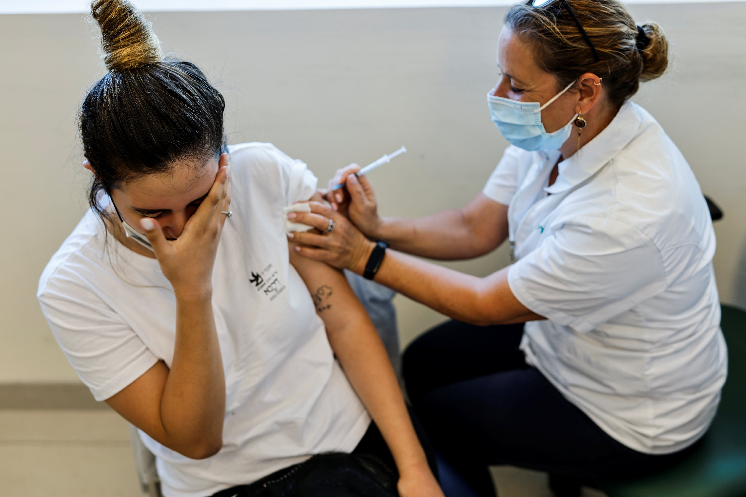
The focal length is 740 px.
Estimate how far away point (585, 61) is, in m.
0.990
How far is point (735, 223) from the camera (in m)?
1.431
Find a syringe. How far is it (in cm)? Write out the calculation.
Location: (375, 165)
Edge pixels: (332, 189), (405, 147)
Size in pixels = sqrt((405 - 332)**2 + (189 - 147)**2) = 84 px
Physical size ~ 13.0 cm
Depth = focal length * physical size / size in pixels = 740 * 13.0 / 84 = 114.5 cm
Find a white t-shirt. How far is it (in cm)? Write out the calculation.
Location: (618, 281)
Edge pixels: (585, 147), (665, 451)
Size in pixels = sqrt((665 - 585)**2 + (451 - 147)**2) = 314 px
Physical size ~ 44.9 cm
Depth = focal length * physical size / size in pixels = 740 * 44.9 / 314 = 105.8 cm
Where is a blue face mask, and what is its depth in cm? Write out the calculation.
Location: (527, 123)
Edge pixels: (489, 108), (567, 138)
Size in pixels = sqrt((567 - 489)**2 + (138 - 108)**2) = 84 px
Physical size ~ 12.0 cm
Depth = focal length * physical size / size in pixels = 740 * 12.0 / 84 = 105.7 cm
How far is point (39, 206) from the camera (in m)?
1.380
